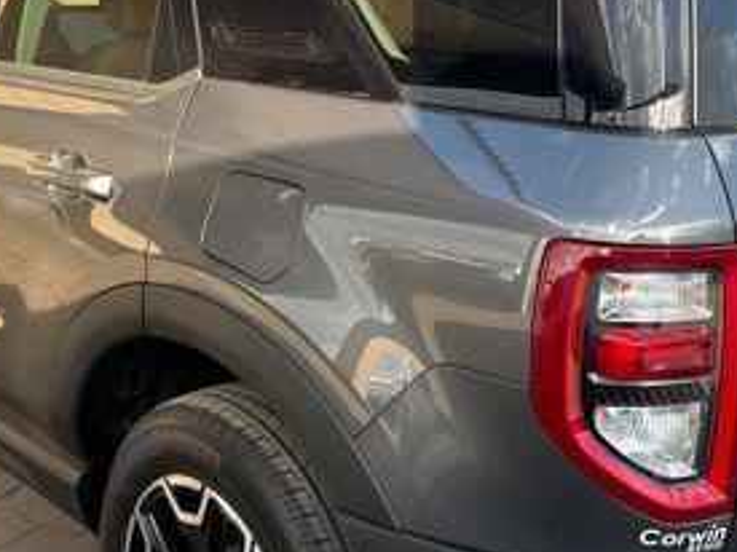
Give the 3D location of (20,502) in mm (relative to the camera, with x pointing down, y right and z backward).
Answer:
(653, -1010, -3762)

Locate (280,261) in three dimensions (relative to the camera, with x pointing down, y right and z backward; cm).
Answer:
(-3, -15, -212)

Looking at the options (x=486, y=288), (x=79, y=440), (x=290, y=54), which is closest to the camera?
(x=486, y=288)

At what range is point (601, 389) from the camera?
5.96ft

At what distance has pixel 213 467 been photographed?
2251 mm

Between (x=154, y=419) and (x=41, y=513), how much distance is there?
1.44m

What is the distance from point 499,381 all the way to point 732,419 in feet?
1.09

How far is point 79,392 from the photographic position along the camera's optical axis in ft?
8.89

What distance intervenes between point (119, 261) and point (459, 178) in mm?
843

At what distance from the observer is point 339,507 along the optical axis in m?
2.07

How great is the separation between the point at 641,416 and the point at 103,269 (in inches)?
45.4

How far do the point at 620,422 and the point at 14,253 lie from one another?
1519 mm

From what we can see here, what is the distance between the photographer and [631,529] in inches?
73.0

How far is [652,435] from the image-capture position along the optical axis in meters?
1.84

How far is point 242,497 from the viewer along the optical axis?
2.21 metres

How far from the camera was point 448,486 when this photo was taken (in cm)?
192

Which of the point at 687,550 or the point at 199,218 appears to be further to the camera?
the point at 199,218

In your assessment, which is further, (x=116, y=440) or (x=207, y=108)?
(x=116, y=440)

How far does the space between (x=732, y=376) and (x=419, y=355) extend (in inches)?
17.6

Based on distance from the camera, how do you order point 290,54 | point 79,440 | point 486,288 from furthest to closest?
1. point 79,440
2. point 290,54
3. point 486,288

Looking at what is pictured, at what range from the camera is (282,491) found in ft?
6.99

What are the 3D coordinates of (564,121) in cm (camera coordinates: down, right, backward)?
(-23, 29, -188)
